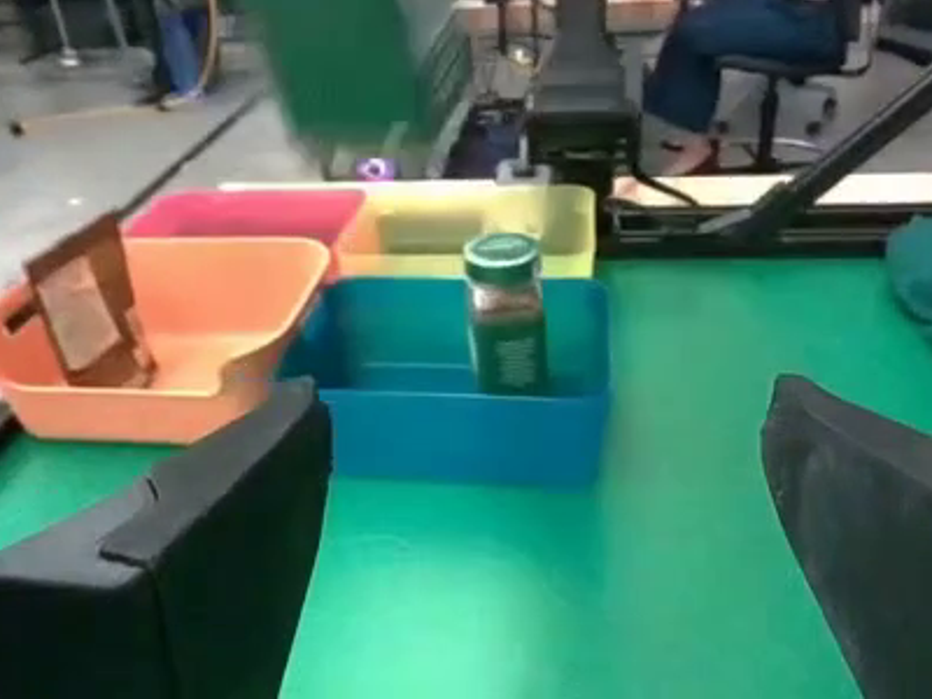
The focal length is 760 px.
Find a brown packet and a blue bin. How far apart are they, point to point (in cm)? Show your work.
Brown packet: at (78, 271), depth: about 46.7 cm
Blue bin: at (425, 429), depth: about 41.9 cm
Offset in the image plane: about 23.7 cm
Depth offset = 46.7 - 41.9 = 4.8 cm
Straight-line distance = sqrt(offset in the image plane^2 + depth offset^2) = sqrt(23.7^2 + 4.8^2) = 24.2 cm
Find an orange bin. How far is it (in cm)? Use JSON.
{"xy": [227, 290], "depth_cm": 56.3}
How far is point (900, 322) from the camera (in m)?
0.56
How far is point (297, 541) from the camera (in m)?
0.09
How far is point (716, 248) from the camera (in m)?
0.67
